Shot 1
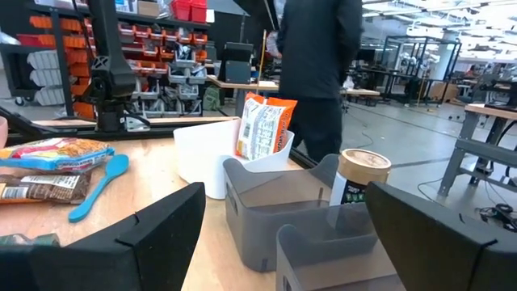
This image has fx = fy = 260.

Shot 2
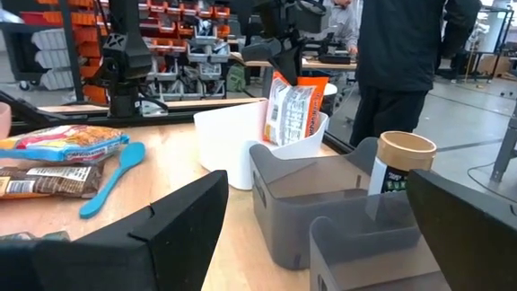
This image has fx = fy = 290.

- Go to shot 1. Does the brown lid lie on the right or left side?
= right
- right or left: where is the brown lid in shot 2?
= right
